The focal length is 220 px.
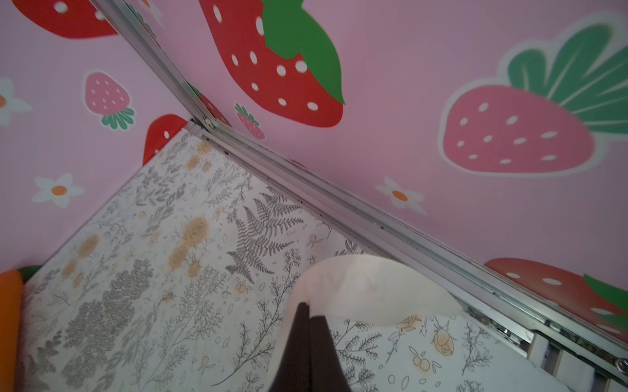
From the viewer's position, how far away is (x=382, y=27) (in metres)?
0.12

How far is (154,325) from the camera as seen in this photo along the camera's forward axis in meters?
0.29

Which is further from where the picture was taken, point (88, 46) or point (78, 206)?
point (78, 206)

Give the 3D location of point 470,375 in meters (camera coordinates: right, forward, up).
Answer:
(0.137, 0.187, -0.148)

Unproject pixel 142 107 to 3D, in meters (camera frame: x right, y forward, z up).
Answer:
(-0.339, 0.444, 0.157)

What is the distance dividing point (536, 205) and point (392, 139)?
4.00 inches

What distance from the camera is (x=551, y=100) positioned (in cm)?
9.7

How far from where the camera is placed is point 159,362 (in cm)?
26.2

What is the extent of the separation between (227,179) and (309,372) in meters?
0.35

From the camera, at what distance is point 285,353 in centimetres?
6.7

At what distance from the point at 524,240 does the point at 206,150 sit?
18.16 inches

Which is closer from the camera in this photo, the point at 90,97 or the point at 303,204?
the point at 303,204

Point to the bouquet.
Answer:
(8, 305)

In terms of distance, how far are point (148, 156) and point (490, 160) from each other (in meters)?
0.59

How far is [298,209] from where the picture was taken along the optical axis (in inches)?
12.16

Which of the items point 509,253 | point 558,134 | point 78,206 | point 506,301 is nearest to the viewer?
point 558,134

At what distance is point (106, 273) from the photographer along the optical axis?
1.140 ft

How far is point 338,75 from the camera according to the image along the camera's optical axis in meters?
0.17
